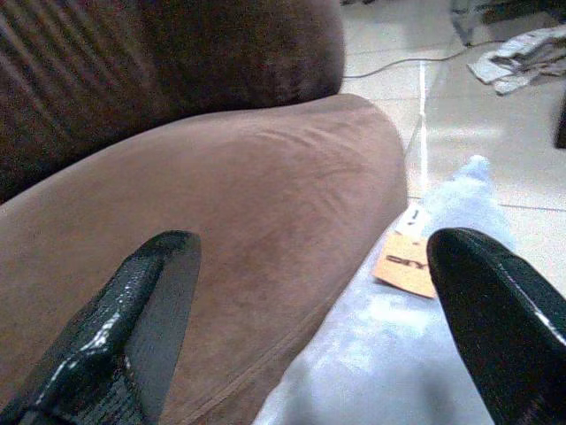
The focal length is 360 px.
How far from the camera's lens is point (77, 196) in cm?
40.8

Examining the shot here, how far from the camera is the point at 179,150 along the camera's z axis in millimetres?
439

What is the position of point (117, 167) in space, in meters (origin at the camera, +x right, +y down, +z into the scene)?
(-0.209, -0.057, 0.450)

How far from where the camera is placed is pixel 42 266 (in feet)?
1.021

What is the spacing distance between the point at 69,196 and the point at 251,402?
0.328 meters

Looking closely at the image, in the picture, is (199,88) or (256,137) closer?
(256,137)

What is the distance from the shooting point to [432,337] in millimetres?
214

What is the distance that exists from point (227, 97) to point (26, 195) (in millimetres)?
320

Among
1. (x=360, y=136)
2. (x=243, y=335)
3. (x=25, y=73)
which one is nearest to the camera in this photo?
(x=243, y=335)

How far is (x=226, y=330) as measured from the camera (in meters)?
0.245

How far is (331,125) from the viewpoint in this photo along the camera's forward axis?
439mm

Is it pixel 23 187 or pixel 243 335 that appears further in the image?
pixel 23 187

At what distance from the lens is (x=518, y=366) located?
66 millimetres

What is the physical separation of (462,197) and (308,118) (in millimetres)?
235

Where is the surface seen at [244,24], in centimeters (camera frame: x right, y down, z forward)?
(-5.6, -26.4, 50.3)

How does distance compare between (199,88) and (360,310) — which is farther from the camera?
(199,88)

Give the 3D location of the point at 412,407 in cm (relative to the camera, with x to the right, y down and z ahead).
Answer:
(7.1, 10.8, 20.0)

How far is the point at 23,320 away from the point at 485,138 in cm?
105.0

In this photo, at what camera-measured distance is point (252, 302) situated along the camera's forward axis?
0.840 ft

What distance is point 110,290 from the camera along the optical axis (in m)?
0.067

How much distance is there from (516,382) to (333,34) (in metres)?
0.525

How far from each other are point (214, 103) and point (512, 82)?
3.382ft

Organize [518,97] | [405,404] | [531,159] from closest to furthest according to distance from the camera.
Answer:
[405,404], [531,159], [518,97]
